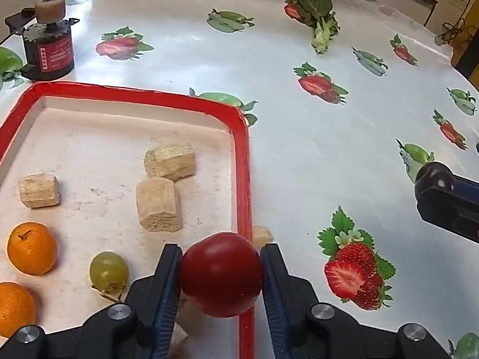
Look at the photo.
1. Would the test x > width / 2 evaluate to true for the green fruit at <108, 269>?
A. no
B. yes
A.
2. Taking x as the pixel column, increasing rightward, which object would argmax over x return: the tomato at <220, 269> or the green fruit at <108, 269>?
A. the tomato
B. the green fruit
A.
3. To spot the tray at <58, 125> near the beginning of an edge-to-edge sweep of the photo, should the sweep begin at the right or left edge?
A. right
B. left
B.
